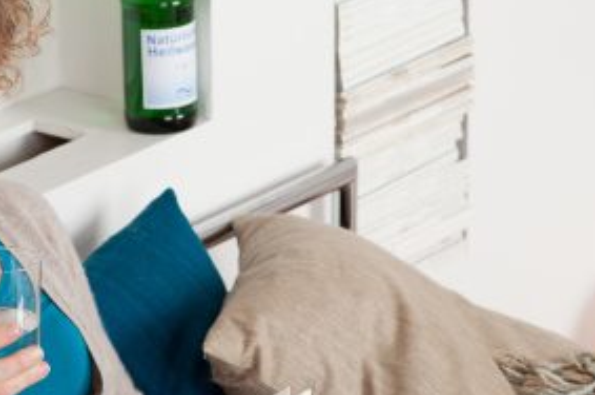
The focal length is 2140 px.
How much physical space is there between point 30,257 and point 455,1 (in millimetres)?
1301

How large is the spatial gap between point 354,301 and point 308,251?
0.09m

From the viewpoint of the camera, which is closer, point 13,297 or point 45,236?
point 13,297

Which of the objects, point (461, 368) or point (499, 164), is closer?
point (461, 368)

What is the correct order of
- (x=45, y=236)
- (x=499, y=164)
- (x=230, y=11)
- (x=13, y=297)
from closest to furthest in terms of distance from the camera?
(x=13, y=297)
(x=45, y=236)
(x=230, y=11)
(x=499, y=164)

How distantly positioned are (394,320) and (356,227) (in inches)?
23.9

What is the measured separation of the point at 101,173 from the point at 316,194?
430 mm

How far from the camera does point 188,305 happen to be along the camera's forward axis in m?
2.56

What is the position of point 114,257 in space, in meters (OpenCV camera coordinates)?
(-0.22, 0.07, 2.53)

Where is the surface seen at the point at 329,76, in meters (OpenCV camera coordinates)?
(0.04, -0.17, 3.02)

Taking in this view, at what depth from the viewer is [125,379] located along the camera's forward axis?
2381 millimetres

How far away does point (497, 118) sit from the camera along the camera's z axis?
3473mm

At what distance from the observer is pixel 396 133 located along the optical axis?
319 cm

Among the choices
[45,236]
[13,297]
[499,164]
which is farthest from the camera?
[499,164]

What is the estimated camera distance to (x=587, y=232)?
378cm

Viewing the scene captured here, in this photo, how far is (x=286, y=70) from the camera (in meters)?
2.93

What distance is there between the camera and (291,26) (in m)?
2.92

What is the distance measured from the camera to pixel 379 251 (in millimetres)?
2670

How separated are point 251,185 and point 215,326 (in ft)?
1.66

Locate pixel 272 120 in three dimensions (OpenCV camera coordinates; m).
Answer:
(-0.03, -0.10, 2.93)

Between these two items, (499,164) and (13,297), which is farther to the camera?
(499,164)

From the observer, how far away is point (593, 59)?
3.66m

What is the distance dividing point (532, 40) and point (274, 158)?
72cm
